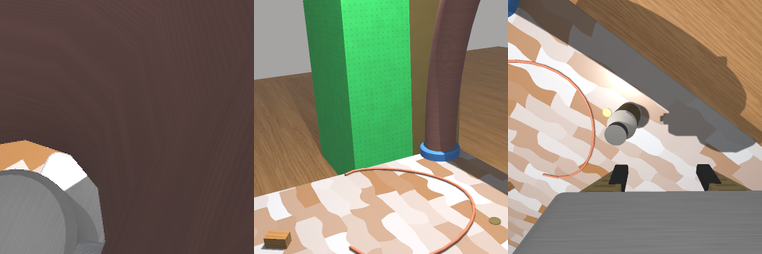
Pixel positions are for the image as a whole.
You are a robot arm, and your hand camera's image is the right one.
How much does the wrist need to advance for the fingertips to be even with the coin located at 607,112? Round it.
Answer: 23cm
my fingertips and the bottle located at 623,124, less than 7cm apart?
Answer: no
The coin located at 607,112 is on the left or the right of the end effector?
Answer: left
